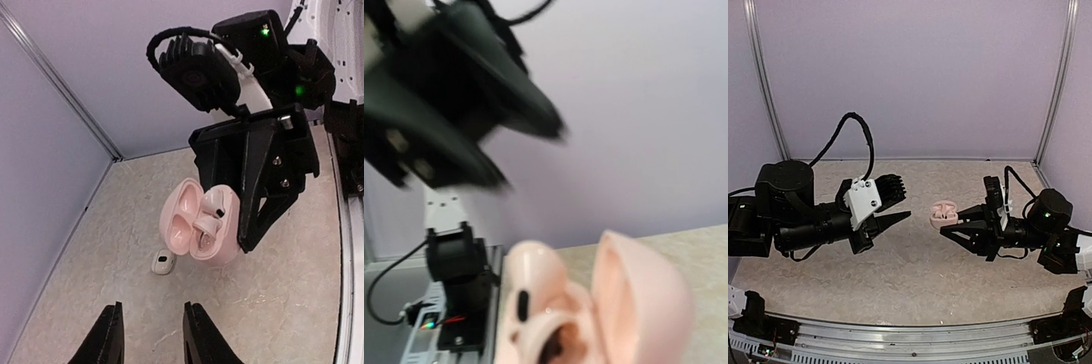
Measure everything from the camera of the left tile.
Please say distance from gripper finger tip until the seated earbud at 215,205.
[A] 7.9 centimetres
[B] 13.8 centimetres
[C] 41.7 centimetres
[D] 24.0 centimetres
[A] 7.9 centimetres
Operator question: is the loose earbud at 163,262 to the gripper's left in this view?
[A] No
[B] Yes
[A] No
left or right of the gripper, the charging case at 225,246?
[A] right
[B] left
[A] right
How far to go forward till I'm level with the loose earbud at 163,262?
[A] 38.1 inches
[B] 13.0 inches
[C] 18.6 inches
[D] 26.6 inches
[B] 13.0 inches
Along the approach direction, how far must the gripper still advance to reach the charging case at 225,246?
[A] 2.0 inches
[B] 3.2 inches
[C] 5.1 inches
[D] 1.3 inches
[A] 2.0 inches
